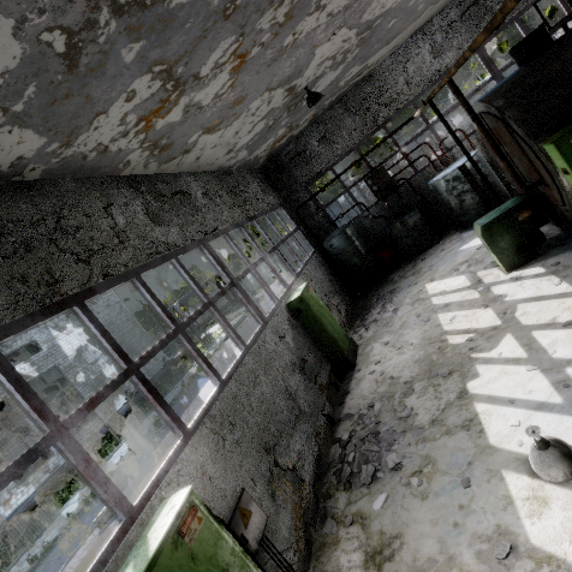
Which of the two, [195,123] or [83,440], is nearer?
[195,123]

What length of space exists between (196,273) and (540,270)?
5480 cm

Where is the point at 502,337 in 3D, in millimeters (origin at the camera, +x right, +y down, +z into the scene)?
(4050, 950, 7365)

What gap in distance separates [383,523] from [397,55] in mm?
15335

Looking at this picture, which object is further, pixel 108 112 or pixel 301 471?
pixel 301 471

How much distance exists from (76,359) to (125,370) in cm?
3087

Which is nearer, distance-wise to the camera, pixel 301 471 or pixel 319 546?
pixel 319 546

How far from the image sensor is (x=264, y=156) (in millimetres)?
15272

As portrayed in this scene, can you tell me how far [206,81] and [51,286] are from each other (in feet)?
13.9

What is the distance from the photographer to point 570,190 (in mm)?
7428

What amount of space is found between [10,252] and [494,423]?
22.6 ft

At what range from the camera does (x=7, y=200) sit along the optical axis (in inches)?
194

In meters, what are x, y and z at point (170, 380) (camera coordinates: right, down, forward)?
(-9.85, 7.95, 32.35)

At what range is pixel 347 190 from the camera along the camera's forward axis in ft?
53.9

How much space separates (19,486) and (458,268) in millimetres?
27860

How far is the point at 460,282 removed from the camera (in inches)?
422

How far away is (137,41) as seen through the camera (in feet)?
14.7

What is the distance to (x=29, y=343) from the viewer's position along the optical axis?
1144 inches

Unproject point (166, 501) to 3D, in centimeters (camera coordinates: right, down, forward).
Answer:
(-133, 238, 426)

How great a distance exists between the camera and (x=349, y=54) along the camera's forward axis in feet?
35.7

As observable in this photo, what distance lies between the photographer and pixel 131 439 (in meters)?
22.8

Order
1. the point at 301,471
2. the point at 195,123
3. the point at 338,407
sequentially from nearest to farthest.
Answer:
the point at 301,471, the point at 195,123, the point at 338,407

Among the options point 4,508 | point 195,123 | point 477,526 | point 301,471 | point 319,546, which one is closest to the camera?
point 477,526
